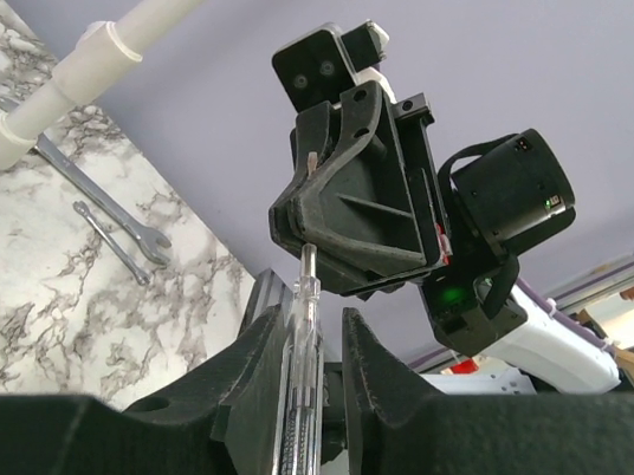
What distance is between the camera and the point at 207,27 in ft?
1.90

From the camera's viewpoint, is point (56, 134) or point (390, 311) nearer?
point (56, 134)

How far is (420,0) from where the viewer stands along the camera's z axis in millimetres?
554

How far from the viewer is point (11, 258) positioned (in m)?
0.39

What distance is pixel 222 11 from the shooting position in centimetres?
56.9

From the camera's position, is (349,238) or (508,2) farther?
(508,2)

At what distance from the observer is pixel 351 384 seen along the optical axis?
3.43 inches

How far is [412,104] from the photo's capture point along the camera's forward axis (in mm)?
245

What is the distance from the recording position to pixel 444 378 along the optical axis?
48.4 cm

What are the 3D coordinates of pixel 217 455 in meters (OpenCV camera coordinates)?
(-0.014, 0.030, 0.064)

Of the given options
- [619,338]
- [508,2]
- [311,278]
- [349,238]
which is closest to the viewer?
[311,278]

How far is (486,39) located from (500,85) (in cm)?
6.1

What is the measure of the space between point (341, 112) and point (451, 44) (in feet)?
1.35

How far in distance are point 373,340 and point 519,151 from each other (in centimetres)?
20.9

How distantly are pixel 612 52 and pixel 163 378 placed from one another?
25.54 inches

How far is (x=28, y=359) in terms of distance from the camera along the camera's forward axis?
35.4 centimetres

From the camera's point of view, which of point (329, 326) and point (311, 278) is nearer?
point (311, 278)

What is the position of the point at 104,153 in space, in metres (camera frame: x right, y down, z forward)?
(-0.252, -0.100, 0.562)

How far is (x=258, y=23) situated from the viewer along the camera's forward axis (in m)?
0.57

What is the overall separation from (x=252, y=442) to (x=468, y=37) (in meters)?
0.59

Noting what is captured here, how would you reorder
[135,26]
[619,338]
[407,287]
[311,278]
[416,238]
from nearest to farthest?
[311,278], [416,238], [135,26], [407,287], [619,338]

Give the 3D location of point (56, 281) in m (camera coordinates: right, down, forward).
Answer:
(-0.230, 0.039, 0.413)

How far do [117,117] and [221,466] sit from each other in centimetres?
64.6
